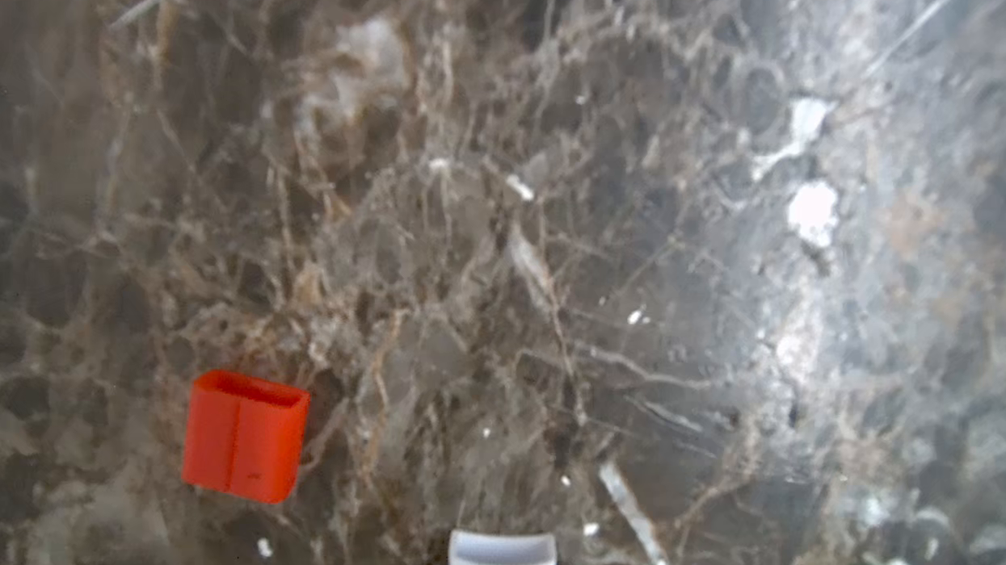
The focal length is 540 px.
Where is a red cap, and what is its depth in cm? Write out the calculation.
Location: (248, 413)
Endpoints: (187, 426), (300, 446)
Span in the image = √((300 − 187)² + (446 − 426)²) = 115 px
Actual span ≈ 1.7 cm
Distance = focal length × actual span ÷ span in the image = 540 × 1.7 ÷ 115 = 8.0 cm
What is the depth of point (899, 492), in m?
0.091
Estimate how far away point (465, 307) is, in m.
0.087
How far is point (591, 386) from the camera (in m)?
0.089
